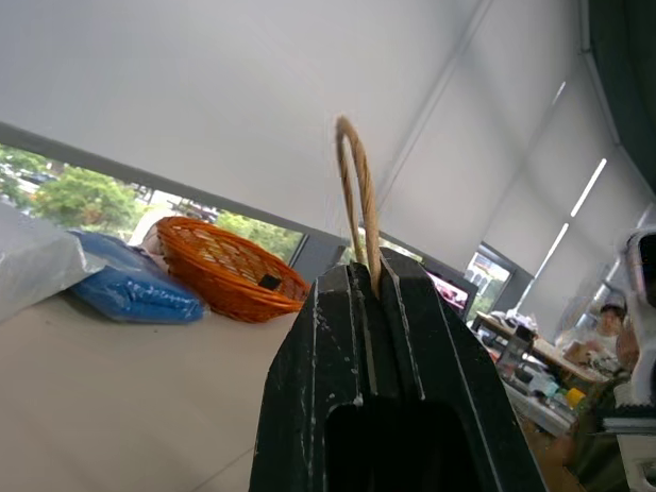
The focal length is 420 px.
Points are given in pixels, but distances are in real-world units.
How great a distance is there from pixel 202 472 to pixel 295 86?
852 mm

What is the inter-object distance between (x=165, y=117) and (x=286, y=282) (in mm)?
375

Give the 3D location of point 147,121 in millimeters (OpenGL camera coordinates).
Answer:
(-317, 219, -732)

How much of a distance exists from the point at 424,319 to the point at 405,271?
0.50 inches

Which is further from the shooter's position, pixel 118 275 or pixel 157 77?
pixel 157 77

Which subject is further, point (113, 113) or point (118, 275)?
point (113, 113)

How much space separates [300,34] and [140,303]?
71.8 centimetres

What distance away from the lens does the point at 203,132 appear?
2.735 feet

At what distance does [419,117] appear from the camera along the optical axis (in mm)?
1510

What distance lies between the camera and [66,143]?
25.42 inches

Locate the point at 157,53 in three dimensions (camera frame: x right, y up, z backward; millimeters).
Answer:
(-284, 323, -696)

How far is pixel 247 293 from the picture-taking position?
578 mm

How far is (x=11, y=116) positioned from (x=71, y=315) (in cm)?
33.7

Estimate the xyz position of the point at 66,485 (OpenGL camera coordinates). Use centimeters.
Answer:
(-15.9, -14.5, -25.0)

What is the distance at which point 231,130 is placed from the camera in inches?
34.80

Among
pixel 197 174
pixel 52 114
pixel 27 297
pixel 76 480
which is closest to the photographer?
pixel 76 480

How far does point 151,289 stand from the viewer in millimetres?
463

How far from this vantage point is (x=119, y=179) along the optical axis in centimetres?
73.8

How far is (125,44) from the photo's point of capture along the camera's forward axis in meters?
0.65

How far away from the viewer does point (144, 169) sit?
2.515ft

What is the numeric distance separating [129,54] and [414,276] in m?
0.74

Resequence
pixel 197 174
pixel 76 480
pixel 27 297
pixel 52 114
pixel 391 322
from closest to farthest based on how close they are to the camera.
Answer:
pixel 391 322 < pixel 76 480 < pixel 27 297 < pixel 52 114 < pixel 197 174

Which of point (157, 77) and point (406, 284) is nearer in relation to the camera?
point (406, 284)
